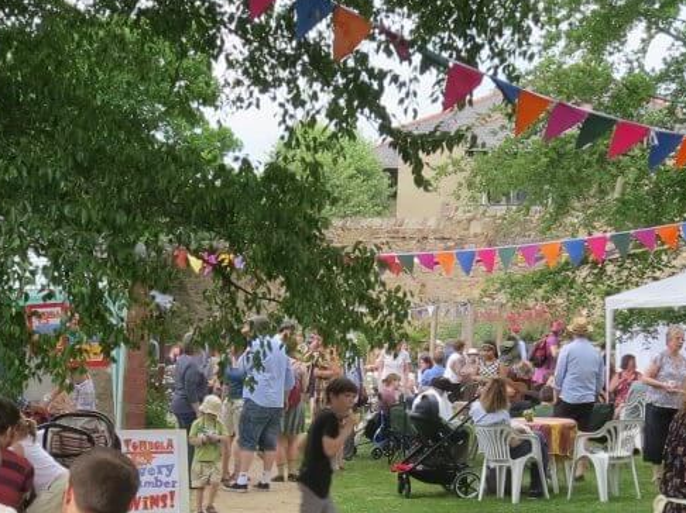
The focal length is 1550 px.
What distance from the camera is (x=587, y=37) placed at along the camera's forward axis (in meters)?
24.9

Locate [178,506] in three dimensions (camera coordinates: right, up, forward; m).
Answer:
(-1.16, -1.76, 10.96)

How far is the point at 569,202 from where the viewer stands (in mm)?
26868

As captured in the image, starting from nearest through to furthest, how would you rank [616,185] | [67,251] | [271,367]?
[67,251]
[271,367]
[616,185]

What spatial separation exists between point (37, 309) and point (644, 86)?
1814 cm

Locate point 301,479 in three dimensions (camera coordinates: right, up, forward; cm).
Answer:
(-25, -131, 914)

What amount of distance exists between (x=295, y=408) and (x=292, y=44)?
9382 millimetres

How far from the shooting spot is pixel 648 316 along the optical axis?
87.7ft

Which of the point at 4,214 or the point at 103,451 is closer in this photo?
the point at 103,451

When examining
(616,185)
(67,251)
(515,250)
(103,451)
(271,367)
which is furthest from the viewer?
(616,185)

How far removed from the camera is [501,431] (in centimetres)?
1467

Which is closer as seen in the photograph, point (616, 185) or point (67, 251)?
point (67, 251)

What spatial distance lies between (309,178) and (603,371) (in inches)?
378

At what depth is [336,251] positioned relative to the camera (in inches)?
305

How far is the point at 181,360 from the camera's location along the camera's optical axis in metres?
15.8

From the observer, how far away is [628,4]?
967 inches

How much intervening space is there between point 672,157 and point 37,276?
6940 millimetres

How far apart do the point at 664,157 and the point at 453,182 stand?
34.0 metres

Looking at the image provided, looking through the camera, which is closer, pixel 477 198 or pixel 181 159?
pixel 181 159

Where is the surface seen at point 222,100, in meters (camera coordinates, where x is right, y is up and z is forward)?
(-0.72, 0.93, 9.20)

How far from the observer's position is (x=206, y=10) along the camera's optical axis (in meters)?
8.33

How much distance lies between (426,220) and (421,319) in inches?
323

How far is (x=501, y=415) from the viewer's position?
14.7m
